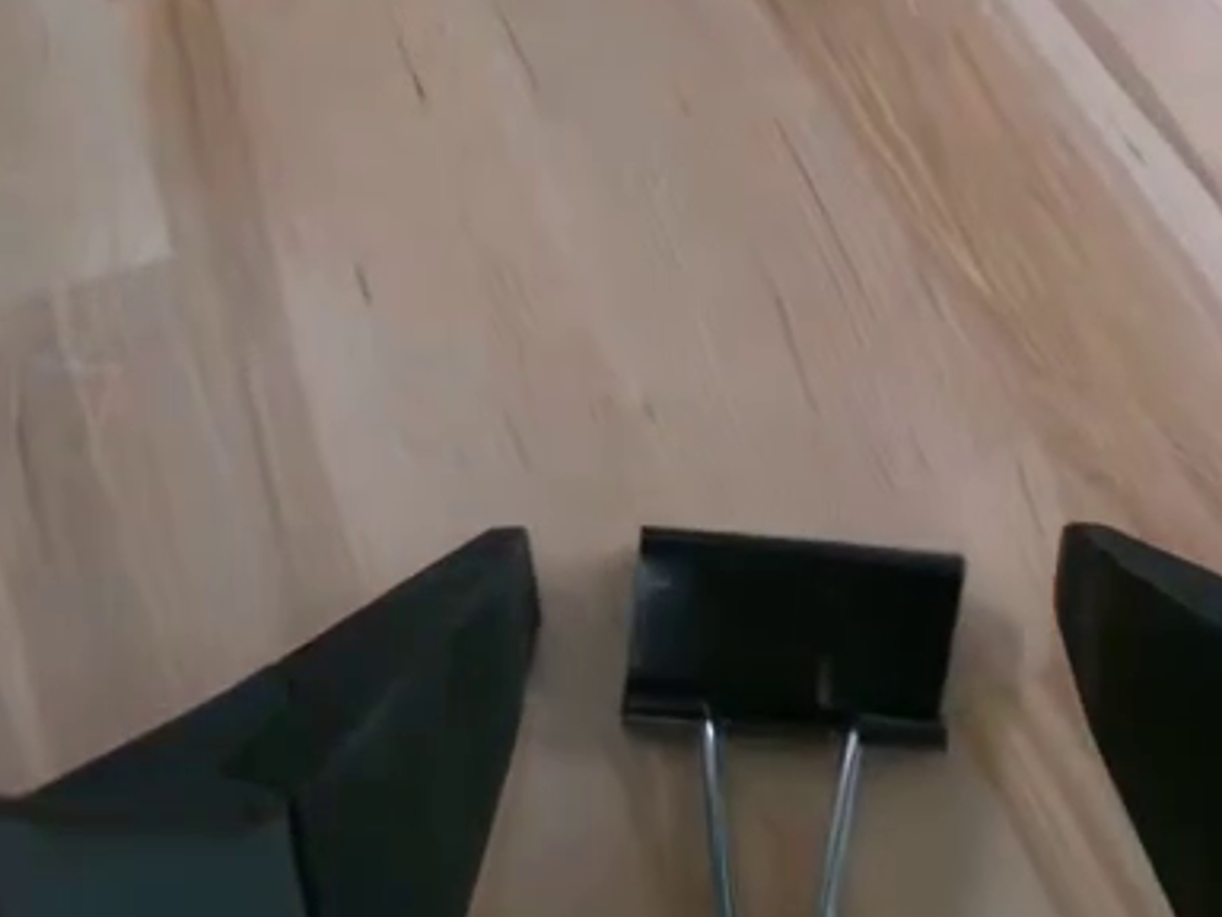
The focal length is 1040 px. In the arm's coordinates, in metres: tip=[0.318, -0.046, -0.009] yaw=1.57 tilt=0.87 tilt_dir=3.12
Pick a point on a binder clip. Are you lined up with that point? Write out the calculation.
Binder clip: at (797, 638)
Where the gripper would land if it went straight down: (810, 561)
Gap right in the image ~ -0.002 m
Gap up in the image ~ -0.009 m
Image right, in the arm's axes = (cos(yaw), sin(yaw)) = (cos(1.57), sin(1.57)) = (0.001, 1.000)
Image up, in the arm's axes = (-sin(yaw), cos(yaw)) = (-1.000, 0.001)
Move = gap right * image right + gap up * image up = -0.002 * (0.001, 1.000) + (-0.009) * (-1.000, 0.001) = (0.009, -0.002) m
Target = tip + move = (0.318, -0.046) + (0.009, -0.002) = (0.327, -0.048) m
Distance to move = sqrt(0.009**2 + (-0.002)**2) = 0.009 m
Lined up (within 0.02 m)? 0.009 < 0.02, so yes
